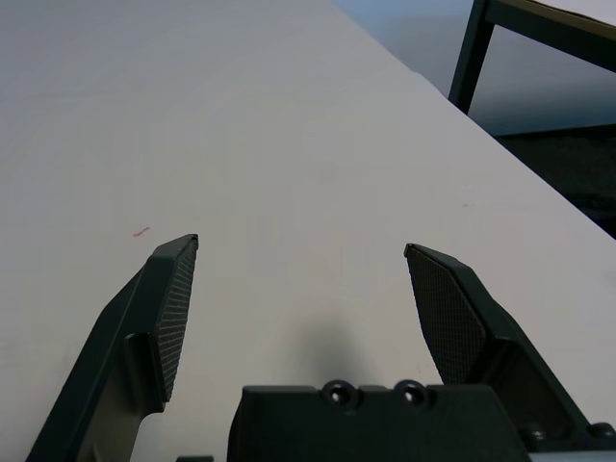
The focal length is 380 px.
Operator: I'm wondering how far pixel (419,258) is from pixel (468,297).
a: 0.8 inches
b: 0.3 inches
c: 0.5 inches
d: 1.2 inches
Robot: d
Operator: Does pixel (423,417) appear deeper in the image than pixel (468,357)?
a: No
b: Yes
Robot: a
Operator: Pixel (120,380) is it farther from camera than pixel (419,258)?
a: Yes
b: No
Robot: b
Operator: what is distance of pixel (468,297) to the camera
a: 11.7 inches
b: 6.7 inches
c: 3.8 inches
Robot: c
